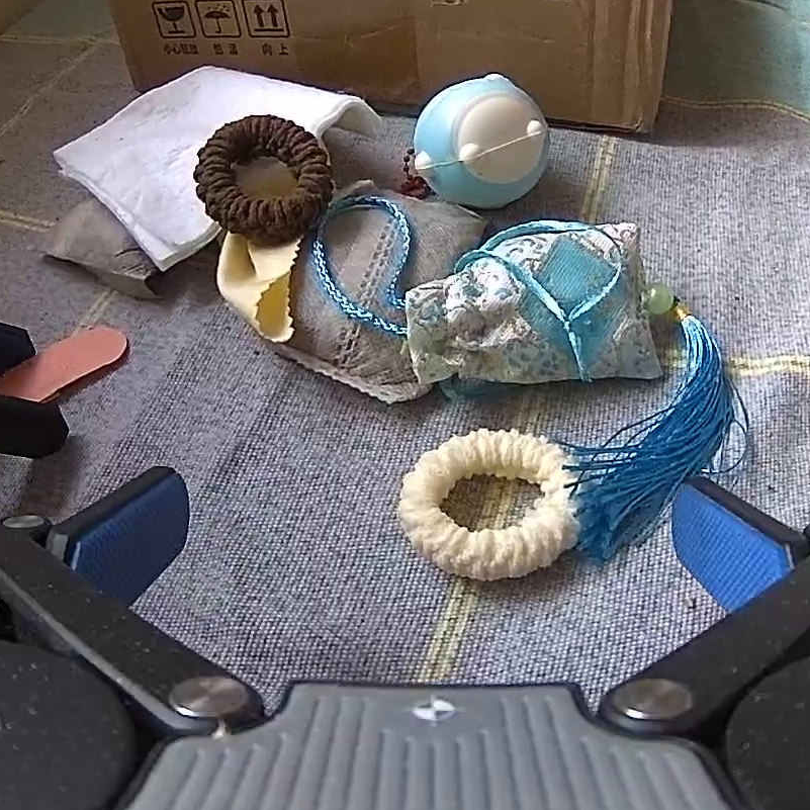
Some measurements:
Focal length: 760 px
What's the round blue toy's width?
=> The round blue toy is approximately 45 mm in width.
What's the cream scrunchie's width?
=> The cream scrunchie is approximately 41 mm in width.
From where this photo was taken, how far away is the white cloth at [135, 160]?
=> The z-distance from the camera to the white cloth at [135, 160] is 260 mm.
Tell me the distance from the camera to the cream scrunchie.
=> The distance from the camera to the cream scrunchie is 165 mm.
